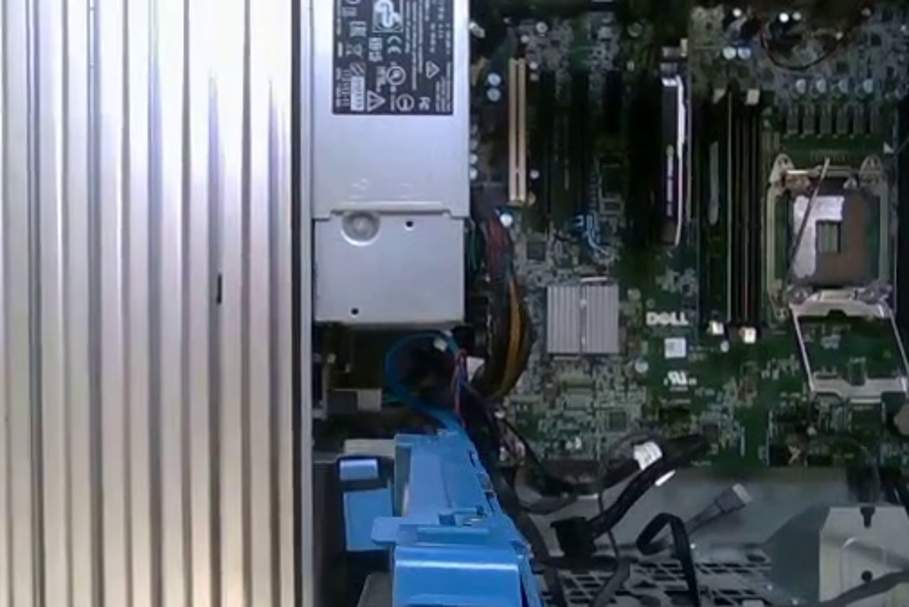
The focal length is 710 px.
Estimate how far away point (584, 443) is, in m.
0.442
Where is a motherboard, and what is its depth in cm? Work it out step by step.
Pixel: (771, 308)
Edge pixels: (716, 4), (716, 463)
Apparent size = 463 - 4 = 459 px
Physical size ≈ 27.8 cm
Distance = focal length * physical size / apparent size = 710 * 27.8 / 459 = 43.0 cm
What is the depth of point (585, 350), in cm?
43.4
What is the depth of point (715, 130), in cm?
42.0
